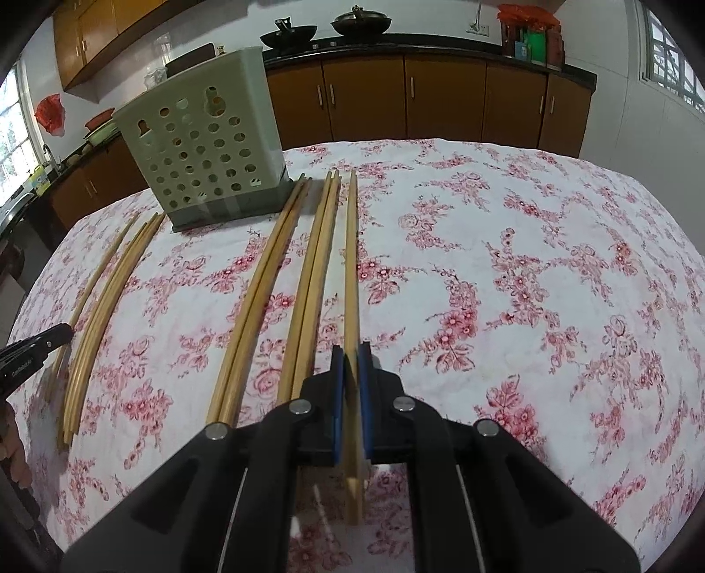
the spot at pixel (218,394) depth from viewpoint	0.120 m
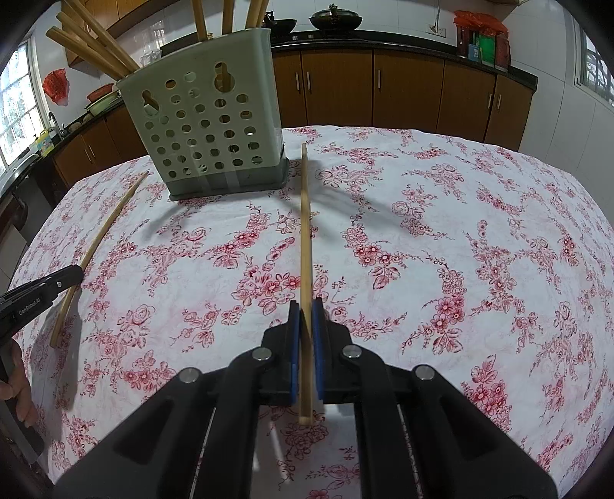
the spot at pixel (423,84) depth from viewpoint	0.955 m
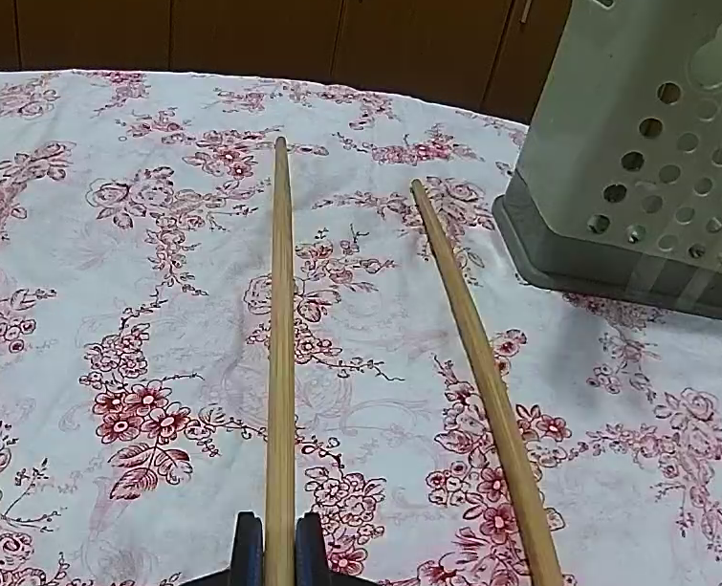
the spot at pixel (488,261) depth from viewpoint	0.228 m
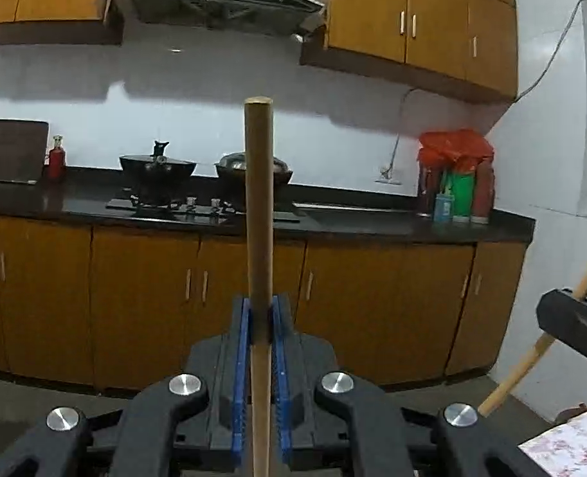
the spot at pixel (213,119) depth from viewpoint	1.818 m
